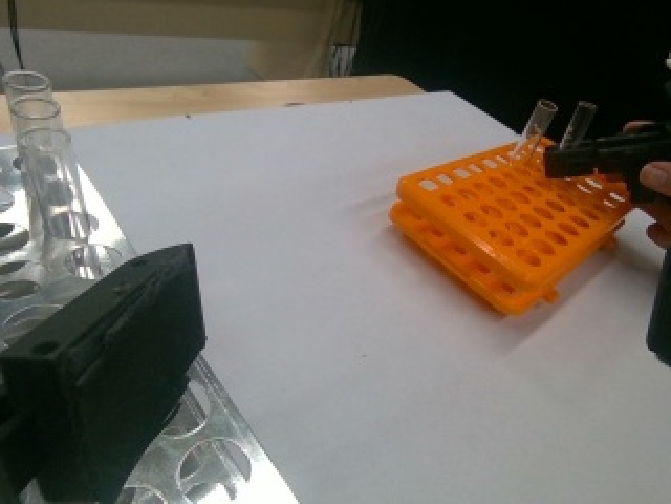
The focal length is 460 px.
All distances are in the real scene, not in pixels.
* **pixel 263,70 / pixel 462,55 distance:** 1.1 meters.
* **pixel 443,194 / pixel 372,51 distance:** 1.3 meters.
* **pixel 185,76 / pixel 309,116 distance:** 1.8 meters.
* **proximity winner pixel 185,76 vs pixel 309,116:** Pixel 309,116.
